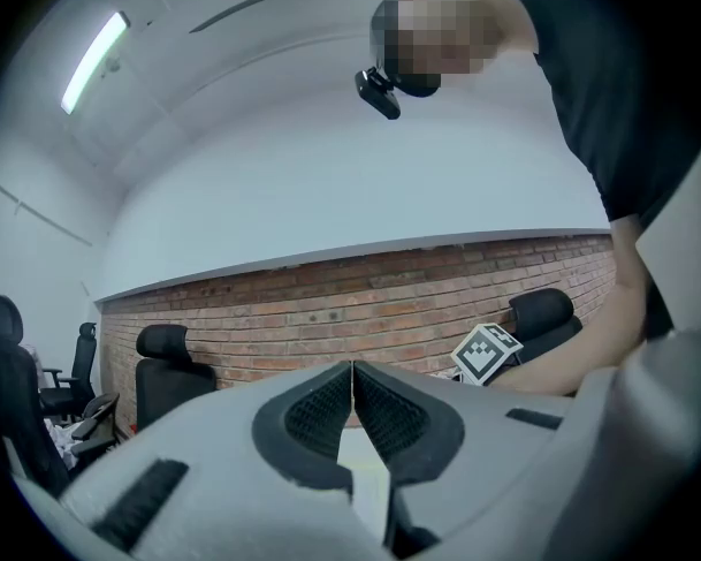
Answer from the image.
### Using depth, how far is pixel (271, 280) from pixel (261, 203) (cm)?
Somewhere around 37.7 centimetres.

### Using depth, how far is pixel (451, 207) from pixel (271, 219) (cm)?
Somewhere around 77.4 centimetres.

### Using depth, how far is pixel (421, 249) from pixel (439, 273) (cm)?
Somewhere around 13.3 centimetres.

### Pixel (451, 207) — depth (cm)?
About 62.7 centimetres.

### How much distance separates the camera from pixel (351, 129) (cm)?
It's roughly 85.0 centimetres from the lens.

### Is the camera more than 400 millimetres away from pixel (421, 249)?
yep

